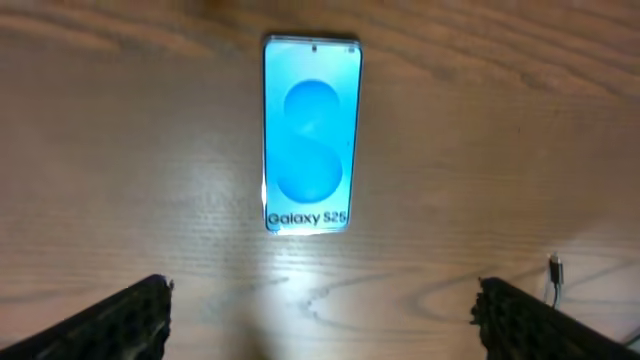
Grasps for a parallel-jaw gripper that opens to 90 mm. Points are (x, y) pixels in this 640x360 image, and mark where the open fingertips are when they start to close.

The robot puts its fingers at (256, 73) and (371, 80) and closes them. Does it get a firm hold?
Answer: No

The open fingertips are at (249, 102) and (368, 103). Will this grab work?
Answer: Yes

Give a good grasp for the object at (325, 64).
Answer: [[249, 143], [366, 143]]

